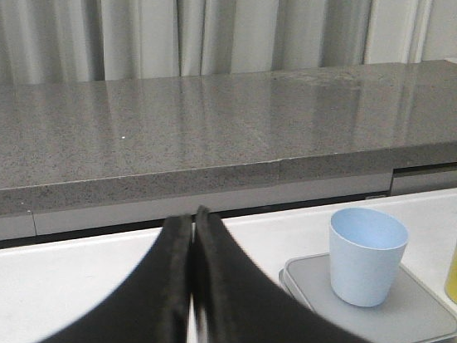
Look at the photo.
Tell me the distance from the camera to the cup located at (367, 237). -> 44.8 cm.
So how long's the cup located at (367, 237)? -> 10.1 cm.
